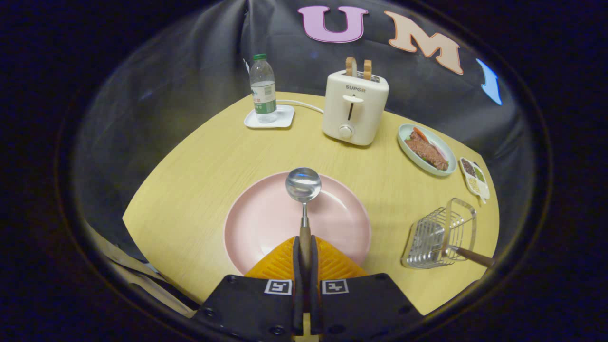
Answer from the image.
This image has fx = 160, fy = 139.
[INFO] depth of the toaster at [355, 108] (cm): 26.8
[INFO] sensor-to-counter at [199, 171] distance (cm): 30.2
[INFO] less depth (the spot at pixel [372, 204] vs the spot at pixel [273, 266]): spot at pixel [273, 266]
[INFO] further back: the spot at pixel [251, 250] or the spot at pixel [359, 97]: spot at pixel [359, 97]
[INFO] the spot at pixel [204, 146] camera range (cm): 35.9
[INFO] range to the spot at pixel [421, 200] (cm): 25.6
